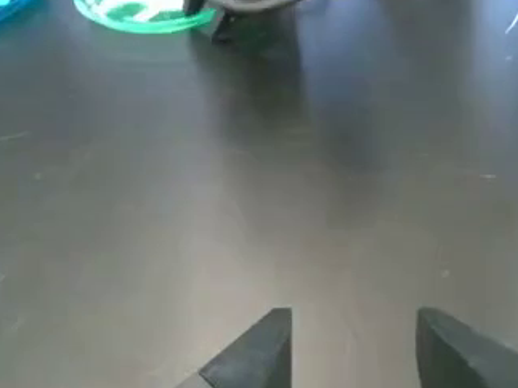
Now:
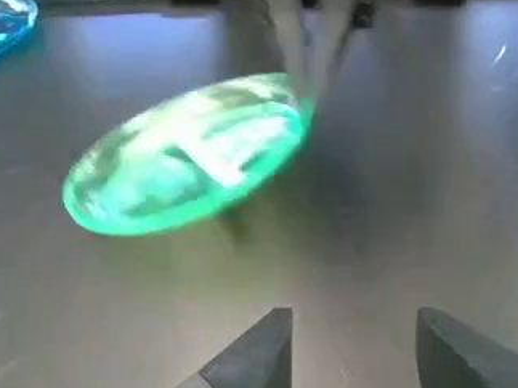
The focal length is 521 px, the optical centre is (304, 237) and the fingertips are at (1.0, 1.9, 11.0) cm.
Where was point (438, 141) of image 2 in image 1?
[448, 111]
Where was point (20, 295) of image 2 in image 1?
[22, 260]
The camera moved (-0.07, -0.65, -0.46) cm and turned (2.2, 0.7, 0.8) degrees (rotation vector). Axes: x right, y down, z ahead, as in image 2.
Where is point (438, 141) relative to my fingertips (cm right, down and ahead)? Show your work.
Same point in image 1: (448, 111)
Lens distortion: small
Without the rotation = (448, 111) rotated by (-2.2, -0.7, -0.8) degrees = (438, 130)
Shift in y = 130 - 141 = -11 px
Pixels from centre = 130 - 237 = -107 px
Depth = (focal length · move down - pixels from centre · move ahead) / shift = (521 · (-0.65) - (-107) · (-0.46)) / (-11) = (-338.65 - 49.22) / (-11) = -387.87 / (-11) = 35.3 cm
Right of the camera = (x - centre x) · depth / focal length = (438 - 304) · 35.3 / 521 = 9.1 cm
Down from the camera = (y - centre y) · depth / focal length = (141 - 237) · 35.3 / 521 = -6.5 cm
Offset = (right, down, depth) - fingertips = (9.1, -6.5, 35.3) - (1.0, 1.9, 11.0) = (8.1, -8.4, 24.3) cm
Between the fingers? no
